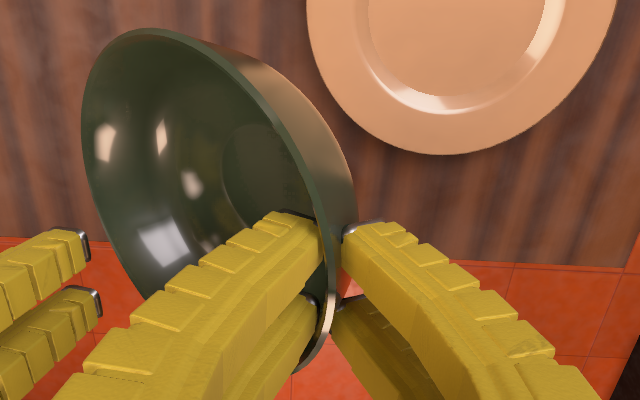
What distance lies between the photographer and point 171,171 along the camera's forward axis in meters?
0.22

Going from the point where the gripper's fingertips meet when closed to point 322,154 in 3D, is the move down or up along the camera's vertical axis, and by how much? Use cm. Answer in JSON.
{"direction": "up", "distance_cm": 4.1}

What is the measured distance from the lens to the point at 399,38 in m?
0.37

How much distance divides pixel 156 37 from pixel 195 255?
0.13 meters

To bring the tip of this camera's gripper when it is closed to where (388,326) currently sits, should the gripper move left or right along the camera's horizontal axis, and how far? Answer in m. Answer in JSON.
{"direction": "right", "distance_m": 0.019}

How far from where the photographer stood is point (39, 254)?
0.15 meters

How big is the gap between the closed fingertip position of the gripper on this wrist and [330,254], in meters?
0.02

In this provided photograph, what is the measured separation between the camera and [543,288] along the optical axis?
1.40 metres

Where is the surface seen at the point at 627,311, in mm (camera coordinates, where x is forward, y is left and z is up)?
(1433, -1063, -386)

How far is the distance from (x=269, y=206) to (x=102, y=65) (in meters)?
0.09

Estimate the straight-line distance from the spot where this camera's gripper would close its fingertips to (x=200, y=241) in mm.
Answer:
110

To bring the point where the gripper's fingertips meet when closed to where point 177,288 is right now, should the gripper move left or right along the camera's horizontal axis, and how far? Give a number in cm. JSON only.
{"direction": "left", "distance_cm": 3.5}

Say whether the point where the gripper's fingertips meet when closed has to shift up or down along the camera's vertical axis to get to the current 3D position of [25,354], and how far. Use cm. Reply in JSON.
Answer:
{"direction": "down", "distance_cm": 3.0}

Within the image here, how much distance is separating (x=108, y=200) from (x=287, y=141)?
135 mm

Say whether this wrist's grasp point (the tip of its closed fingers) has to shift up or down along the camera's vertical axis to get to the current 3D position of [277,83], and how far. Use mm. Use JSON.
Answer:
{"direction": "up", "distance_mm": 64}

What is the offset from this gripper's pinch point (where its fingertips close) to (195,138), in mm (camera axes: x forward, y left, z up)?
(66, 66, 58)

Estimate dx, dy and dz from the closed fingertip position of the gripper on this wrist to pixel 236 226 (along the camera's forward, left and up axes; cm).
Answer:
(7.9, 4.8, 1.2)

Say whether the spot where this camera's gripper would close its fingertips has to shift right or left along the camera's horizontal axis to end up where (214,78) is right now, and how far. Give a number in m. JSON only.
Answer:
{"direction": "left", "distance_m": 0.049}

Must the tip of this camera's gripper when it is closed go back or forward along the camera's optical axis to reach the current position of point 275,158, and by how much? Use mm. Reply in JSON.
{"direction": "forward", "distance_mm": 47}

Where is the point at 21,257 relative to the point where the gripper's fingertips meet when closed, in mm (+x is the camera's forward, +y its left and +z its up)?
(8, 113, 5)
